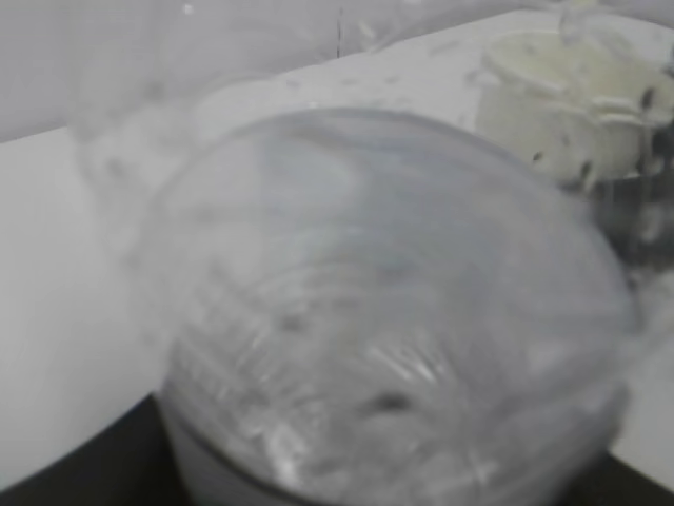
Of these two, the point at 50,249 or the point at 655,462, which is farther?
the point at 50,249

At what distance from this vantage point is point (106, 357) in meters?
0.197

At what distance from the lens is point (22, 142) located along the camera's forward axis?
328 millimetres

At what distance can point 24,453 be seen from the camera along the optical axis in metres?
0.165

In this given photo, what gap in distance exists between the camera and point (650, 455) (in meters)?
0.170

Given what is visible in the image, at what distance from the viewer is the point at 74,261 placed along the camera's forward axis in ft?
0.789

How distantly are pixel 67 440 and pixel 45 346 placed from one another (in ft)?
0.151

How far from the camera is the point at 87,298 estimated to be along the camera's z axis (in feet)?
0.727

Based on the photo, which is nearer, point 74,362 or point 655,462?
point 655,462

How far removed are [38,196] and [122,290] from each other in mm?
99

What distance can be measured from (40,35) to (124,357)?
22.7 centimetres

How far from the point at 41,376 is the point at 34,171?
0.158 meters

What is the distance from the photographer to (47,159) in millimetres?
313

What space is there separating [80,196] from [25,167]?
5.1cm

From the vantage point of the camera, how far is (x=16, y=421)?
0.572ft

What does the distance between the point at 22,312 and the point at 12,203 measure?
89 mm

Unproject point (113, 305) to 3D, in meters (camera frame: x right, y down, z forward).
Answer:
(-0.094, 0.029, 0.219)

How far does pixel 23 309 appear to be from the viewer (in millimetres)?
215

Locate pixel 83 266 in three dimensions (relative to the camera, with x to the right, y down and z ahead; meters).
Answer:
(-0.115, 0.014, 0.238)

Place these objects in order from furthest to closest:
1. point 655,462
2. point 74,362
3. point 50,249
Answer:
point 50,249
point 74,362
point 655,462

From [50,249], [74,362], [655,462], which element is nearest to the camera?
[655,462]

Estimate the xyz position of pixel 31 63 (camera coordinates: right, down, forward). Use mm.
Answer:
(-187, -105, 320)
